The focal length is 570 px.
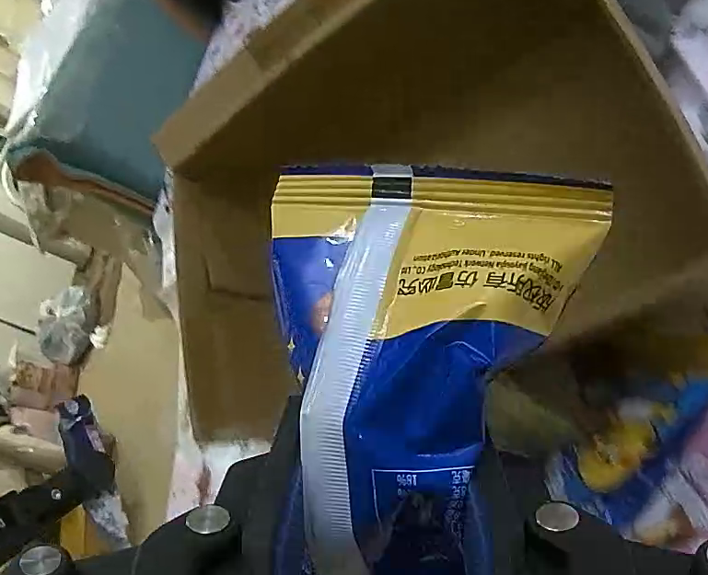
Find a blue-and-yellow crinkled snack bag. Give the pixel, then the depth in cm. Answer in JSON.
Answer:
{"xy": [424, 336], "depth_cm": 9.6}

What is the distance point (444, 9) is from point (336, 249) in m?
0.22

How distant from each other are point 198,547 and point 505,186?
0.261ft

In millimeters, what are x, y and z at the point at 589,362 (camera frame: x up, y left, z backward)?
(-38, -115, -260)

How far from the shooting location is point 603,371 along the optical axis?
0.25m

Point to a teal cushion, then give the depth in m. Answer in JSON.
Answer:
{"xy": [100, 99], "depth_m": 0.659}

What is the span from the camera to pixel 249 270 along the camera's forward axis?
0.38 meters

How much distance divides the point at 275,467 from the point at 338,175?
54 millimetres

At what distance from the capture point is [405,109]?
34.2 cm

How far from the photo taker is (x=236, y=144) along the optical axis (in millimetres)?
347

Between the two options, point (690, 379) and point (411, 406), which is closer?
point (411, 406)

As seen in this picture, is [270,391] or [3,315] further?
[3,315]

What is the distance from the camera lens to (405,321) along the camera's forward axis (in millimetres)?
97

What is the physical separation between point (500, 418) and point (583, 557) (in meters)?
0.15

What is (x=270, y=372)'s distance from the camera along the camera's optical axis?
0.36 m

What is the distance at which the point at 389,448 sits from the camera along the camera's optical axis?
0.310 feet

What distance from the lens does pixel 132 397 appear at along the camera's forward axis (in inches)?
69.31

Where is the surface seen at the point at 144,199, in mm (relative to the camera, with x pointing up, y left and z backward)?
(109, 263, -671)

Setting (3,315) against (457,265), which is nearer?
(457,265)
